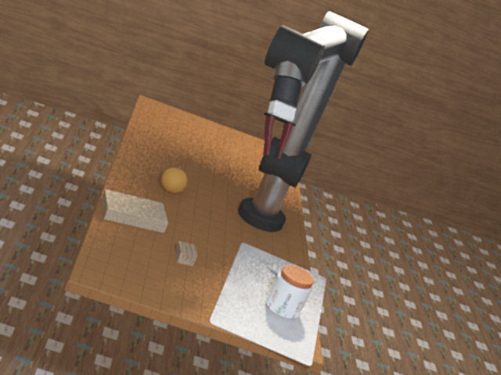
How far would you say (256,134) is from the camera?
4846mm

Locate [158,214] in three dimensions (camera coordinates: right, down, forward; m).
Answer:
(-0.238, 0.070, 2.280)

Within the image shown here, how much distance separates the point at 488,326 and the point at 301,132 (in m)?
2.222

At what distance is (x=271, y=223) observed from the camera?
250.6cm

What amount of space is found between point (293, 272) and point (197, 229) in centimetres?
36.5

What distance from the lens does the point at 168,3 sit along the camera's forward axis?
14.597ft

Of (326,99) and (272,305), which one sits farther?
(326,99)

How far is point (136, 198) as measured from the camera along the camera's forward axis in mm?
2317

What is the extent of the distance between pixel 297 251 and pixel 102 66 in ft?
7.843

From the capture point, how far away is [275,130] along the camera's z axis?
4.851 m

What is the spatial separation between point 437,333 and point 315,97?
1.928m

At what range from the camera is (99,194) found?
3.925 meters

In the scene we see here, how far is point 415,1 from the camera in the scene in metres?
4.637

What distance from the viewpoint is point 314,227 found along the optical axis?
4502 millimetres

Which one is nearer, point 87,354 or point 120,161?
point 120,161

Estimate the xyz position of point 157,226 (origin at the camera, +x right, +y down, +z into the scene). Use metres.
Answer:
(-0.238, 0.102, 2.260)

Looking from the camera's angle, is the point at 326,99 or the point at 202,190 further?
the point at 202,190
